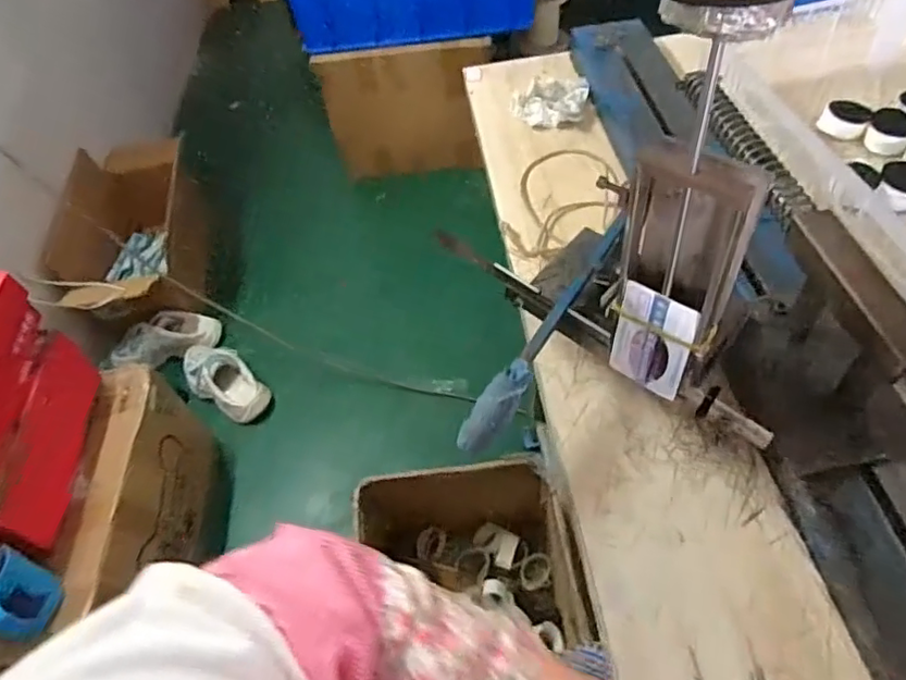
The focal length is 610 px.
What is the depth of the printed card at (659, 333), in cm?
44.4
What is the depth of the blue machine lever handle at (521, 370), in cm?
51.5
